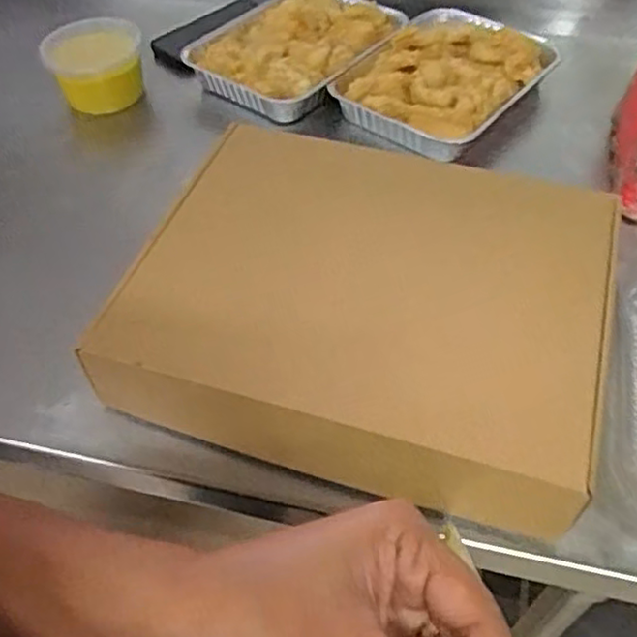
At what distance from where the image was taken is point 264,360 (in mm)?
467

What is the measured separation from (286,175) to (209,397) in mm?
220

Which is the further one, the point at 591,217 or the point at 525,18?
the point at 525,18

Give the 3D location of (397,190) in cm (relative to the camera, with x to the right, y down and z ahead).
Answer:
(6.6, -10.8, 56.7)

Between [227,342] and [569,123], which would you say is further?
[569,123]

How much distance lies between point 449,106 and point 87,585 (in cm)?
62.9

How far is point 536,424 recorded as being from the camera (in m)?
0.428

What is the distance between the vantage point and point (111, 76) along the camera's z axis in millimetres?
776

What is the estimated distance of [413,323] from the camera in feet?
1.588

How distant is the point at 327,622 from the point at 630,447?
14.65 inches

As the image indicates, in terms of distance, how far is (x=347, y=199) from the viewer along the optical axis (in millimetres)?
560

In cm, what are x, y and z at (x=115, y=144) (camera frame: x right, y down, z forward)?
(-24.7, -21.1, 81.2)

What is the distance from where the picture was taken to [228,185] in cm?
59.2

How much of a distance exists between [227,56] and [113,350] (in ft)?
1.609

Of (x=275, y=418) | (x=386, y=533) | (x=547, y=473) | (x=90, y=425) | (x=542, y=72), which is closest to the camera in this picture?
(x=386, y=533)

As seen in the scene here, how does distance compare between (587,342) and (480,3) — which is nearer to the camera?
(587,342)

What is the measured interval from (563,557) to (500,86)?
540 millimetres

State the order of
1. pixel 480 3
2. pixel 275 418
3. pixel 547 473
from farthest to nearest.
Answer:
pixel 480 3, pixel 275 418, pixel 547 473

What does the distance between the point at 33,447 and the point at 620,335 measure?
0.486m

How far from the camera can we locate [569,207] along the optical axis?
53.9cm

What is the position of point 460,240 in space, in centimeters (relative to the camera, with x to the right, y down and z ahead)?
(11.0, -6.1, 52.6)

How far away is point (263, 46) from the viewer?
83.6 cm

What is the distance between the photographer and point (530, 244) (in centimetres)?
52.3
